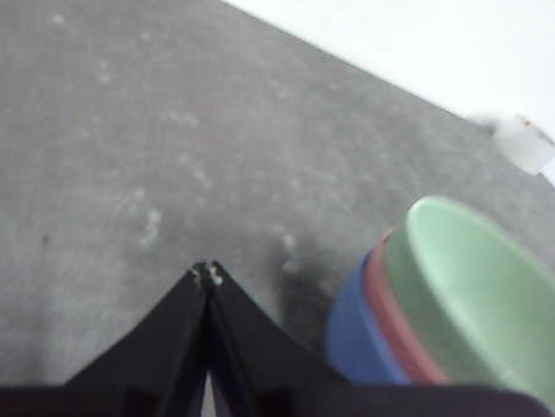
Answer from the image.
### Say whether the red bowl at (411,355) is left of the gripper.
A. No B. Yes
A.

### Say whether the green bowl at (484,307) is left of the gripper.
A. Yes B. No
B.

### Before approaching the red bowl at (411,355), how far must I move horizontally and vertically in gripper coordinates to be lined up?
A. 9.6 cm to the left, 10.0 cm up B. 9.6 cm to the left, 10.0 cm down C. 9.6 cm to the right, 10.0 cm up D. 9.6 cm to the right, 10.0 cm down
D.

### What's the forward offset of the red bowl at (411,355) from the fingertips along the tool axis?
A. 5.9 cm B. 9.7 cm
B.

